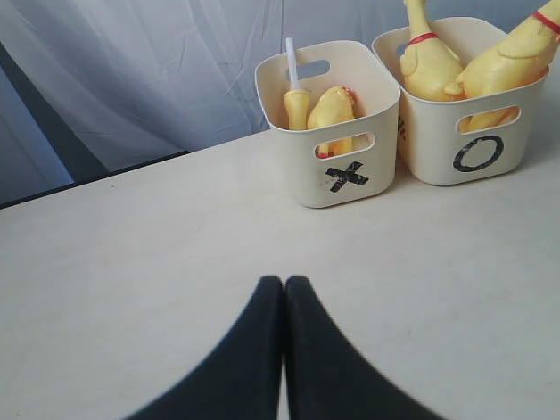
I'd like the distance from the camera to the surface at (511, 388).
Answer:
419mm
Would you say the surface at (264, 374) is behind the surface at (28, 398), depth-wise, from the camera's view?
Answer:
no
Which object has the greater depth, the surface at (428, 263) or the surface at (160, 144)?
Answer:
the surface at (160, 144)
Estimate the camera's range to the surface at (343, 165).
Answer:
576mm
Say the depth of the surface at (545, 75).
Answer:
543mm
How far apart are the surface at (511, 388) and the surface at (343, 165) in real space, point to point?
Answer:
303mm
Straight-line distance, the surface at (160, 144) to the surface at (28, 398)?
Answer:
681mm
